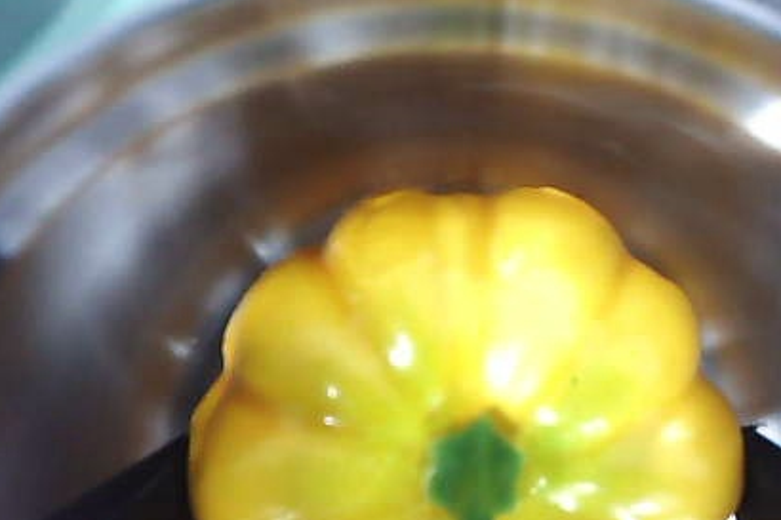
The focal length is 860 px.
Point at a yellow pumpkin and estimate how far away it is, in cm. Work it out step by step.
Pixel: (467, 433)
Opposite edges: (191, 452), (740, 452)
Span in pixels = 740 - 191 = 549 px
Actual span ≈ 6.6 cm
Distance from the camera = focal length × actual span / span in pixels = 860 × 6.6 / 549 = 10.3 cm
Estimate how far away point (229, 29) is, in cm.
10.6
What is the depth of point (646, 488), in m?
0.10
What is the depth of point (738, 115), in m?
0.12
